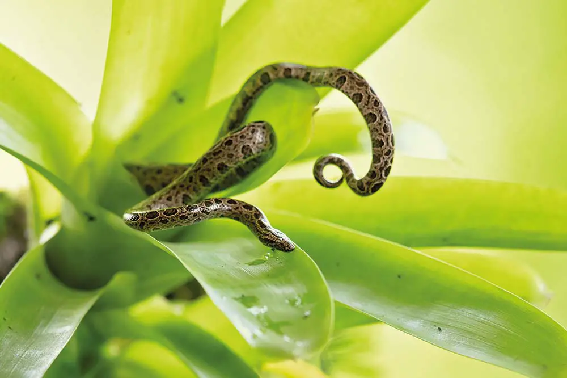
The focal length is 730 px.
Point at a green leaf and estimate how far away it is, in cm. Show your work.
Location: (266, 108)
Edges: (152, 159), (312, 112)
Apparent size = √((312 − 152)² + (159 − 112)²) = 167 px
True size ≈ 7.6 cm
Depth = focal length × true size / apparent size = 730 × 7.6 / 167 = 33.2 cm
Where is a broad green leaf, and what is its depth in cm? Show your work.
Location: (218, 275)
Edges: (55, 236), (331, 314)
Apparent size = √((331 − 55)² + (314 − 236)²) = 287 px
True size ≈ 11.8 cm
Depth = focal length × true size / apparent size = 730 × 11.8 / 287 = 30.0 cm
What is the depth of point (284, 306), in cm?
28.5
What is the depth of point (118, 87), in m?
0.357
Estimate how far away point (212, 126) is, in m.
0.377
